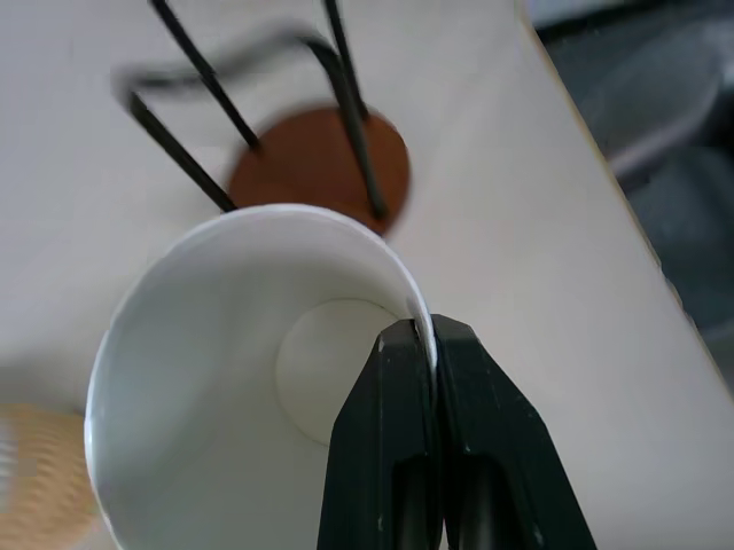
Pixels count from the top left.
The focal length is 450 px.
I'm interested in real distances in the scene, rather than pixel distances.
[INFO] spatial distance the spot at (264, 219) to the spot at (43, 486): 14.5 cm
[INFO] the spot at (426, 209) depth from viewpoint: 22.4 cm
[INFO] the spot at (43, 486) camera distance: 15.9 cm
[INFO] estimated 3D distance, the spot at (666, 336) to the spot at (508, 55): 16.5 cm
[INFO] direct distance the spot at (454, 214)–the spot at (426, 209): 1.4 cm
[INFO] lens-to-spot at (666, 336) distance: 19.1 cm
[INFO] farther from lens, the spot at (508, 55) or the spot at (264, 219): the spot at (508, 55)
